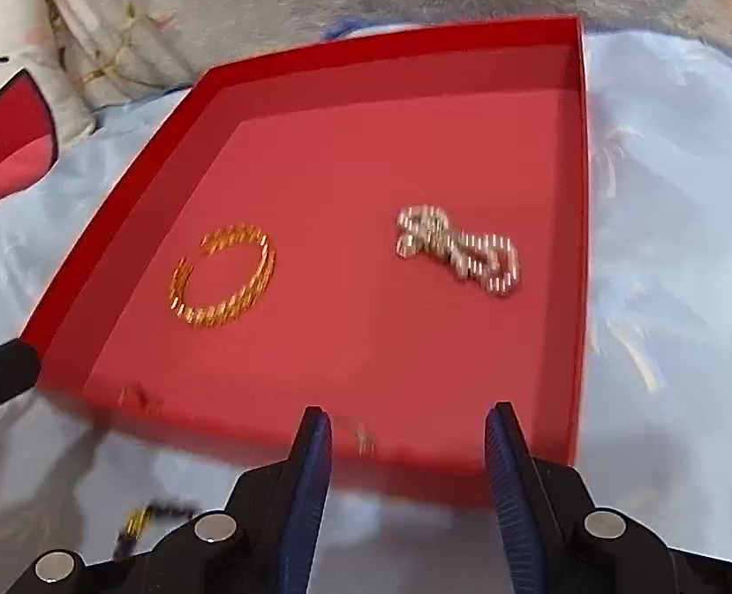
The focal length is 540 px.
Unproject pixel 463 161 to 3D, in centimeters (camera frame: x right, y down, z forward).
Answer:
(5.0, -7.1, 27.5)

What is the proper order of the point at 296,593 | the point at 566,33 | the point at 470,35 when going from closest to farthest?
1. the point at 296,593
2. the point at 566,33
3. the point at 470,35

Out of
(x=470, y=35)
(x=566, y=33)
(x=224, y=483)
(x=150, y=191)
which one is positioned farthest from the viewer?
(x=150, y=191)

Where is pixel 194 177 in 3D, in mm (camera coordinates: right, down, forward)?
(-111, -76, 335)

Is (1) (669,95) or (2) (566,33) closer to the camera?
(1) (669,95)

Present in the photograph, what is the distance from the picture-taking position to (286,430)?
0.212 m

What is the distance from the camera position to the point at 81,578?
0.217 feet

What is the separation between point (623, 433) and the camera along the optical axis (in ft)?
0.577

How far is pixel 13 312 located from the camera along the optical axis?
12.71 inches

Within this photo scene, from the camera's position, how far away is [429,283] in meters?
0.233

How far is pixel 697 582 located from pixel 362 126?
30.0 cm

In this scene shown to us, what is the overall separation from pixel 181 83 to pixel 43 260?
0.226 m

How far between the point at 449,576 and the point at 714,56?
11.16 inches

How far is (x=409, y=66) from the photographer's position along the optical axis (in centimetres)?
30.5

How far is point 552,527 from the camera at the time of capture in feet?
0.253

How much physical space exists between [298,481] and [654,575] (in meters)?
0.060

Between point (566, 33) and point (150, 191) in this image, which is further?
point (150, 191)

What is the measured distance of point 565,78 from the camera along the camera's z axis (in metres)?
0.277

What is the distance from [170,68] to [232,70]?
0.168m

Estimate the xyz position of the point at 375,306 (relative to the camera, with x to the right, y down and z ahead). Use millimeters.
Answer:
(4, 4, 235)

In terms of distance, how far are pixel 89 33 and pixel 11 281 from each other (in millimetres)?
294

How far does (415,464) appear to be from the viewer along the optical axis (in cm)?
13.7

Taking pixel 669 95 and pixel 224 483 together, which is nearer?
pixel 224 483
